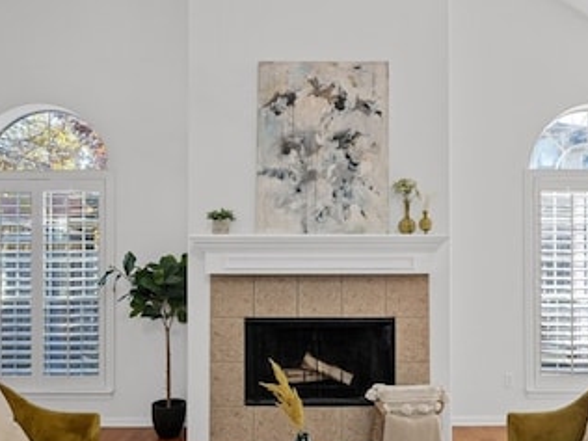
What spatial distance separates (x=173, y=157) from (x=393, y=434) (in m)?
2.94

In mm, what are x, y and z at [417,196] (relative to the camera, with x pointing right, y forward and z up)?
(937, 4339, 175)

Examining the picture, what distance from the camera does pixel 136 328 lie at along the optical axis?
16.4 feet

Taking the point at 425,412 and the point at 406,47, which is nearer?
the point at 425,412

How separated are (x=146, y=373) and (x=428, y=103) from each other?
3229 millimetres

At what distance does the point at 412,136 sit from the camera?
4.39 m

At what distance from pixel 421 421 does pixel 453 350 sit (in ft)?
4.54

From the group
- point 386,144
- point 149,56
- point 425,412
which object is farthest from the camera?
point 149,56

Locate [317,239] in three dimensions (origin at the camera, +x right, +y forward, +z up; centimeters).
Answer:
(17, 418, -14)

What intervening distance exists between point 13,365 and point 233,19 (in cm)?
344

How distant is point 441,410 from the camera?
3.80m

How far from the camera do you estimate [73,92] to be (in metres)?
5.20

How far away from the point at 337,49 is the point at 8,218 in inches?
125

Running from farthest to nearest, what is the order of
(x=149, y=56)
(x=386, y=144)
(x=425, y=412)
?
(x=149, y=56)
(x=386, y=144)
(x=425, y=412)

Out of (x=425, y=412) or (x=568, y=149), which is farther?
(x=568, y=149)

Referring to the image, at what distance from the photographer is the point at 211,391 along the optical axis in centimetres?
420

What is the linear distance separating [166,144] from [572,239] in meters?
3.63

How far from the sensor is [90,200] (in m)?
5.15

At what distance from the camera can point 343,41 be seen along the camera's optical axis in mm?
4471

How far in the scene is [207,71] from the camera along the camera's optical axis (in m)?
4.44

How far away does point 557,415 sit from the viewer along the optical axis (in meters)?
2.86

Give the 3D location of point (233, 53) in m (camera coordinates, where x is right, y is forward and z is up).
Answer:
(-0.44, 4.46, 1.24)
